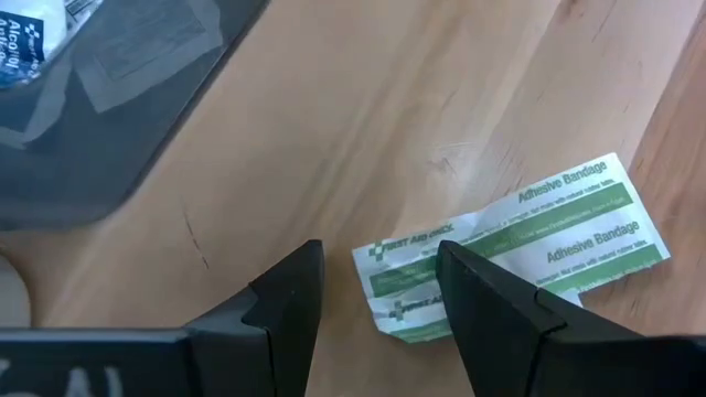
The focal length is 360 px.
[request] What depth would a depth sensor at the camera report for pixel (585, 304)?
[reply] 4.0 in
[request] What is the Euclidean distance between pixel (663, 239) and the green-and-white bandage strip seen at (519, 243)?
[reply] 1.7 in
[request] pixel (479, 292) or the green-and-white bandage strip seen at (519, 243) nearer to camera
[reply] pixel (479, 292)
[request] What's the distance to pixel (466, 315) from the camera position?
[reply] 3.4 in
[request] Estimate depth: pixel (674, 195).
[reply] 4.2 in
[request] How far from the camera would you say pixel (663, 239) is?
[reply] 4.1 in
